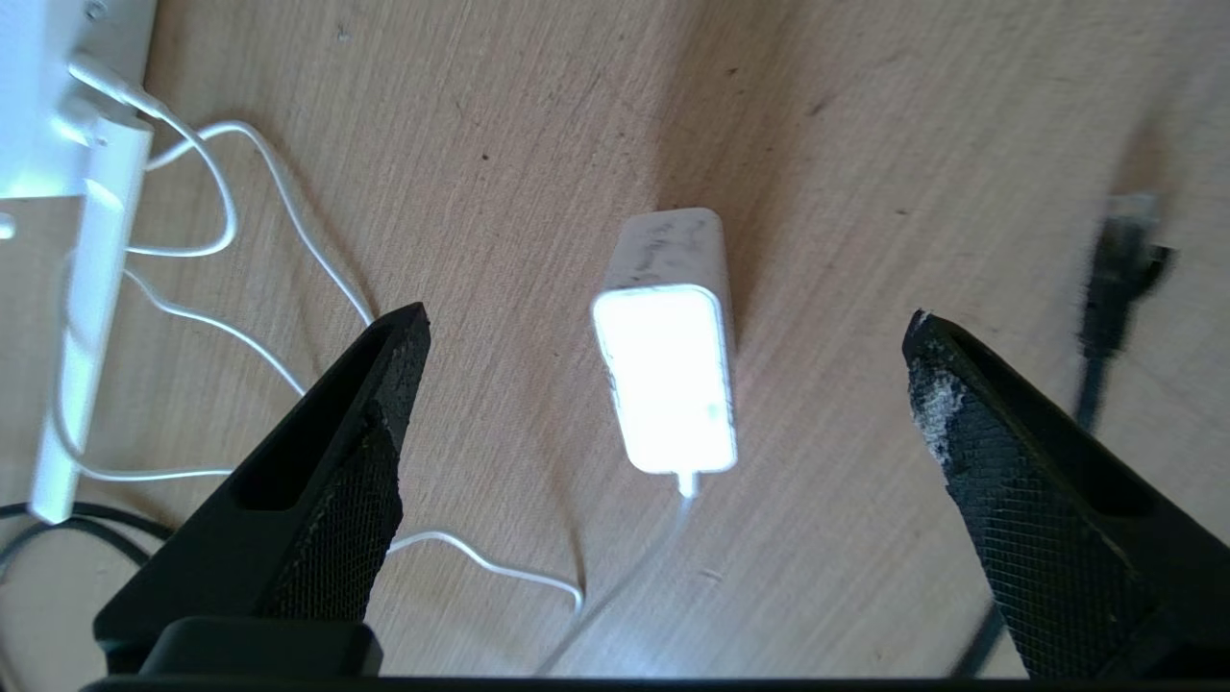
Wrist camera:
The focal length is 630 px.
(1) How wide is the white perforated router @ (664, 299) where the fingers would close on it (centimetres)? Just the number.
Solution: 2.9
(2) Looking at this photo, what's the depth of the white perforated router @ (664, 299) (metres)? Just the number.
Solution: 0.137
